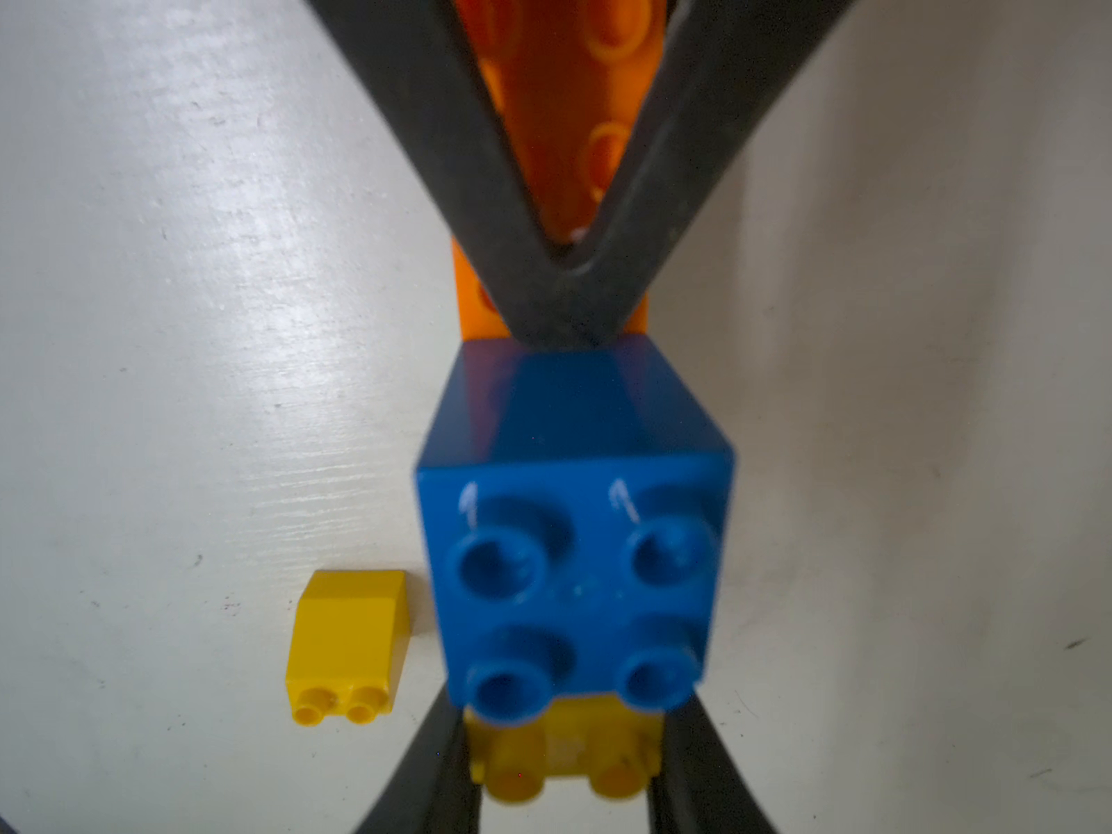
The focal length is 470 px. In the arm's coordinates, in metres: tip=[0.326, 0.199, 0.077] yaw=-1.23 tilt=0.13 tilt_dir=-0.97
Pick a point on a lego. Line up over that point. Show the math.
Lego: pixel (352, 618)
Going straight down, the gripper lands at: (528, 473)
Error right in the picture: about -0.062 m
Error up in the picture: about -0.040 m
Picture right, in the arm's axes = (cos(yaw), sin(yaw)) = (cos(-1.23), sin(-1.23)) = (0.334, -0.942)
Picture up, in the arm's axes = (-sin(yaw), cos(yaw)) = (0.942, 0.334)
Move = error right * picture right + error up * picture up = -0.062 * (0.334, -0.942) + (-0.040) * (0.942, 0.334) = (-0.058, 0.045) m
New position = tip + move = (0.326, 0.199) + (-0.058, 0.045) = (0.268, 0.244) m
Distance to move = sqrt((-0.058)^2 + 0.045^2) = 0.073 m
Lined up before moving (within 0.02 m)? 0.073 >= 0.02, so no
